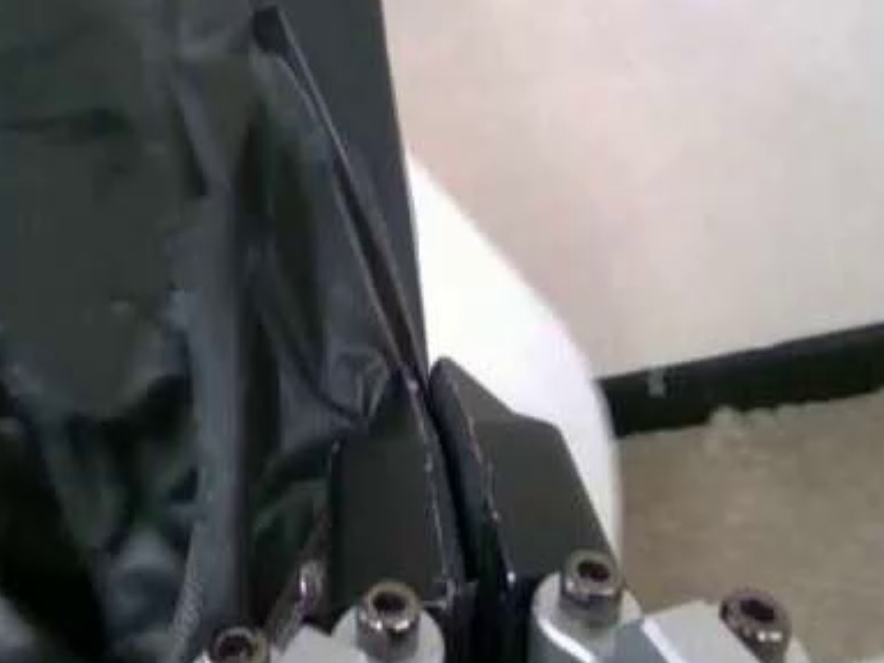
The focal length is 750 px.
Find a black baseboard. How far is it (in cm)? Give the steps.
Location: (834, 362)
Edge pixels: (843, 332), (855, 393)
Apparent span = sqrt((855 - 843)^2 + (393 - 332)^2) = 62 px
Physical span ≈ 4.6 cm
Depth = focal length * physical span / apparent span = 750 * 4.6 / 62 = 55.6 cm
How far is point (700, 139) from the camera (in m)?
0.453
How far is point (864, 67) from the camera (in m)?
0.405
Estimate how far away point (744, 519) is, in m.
0.563
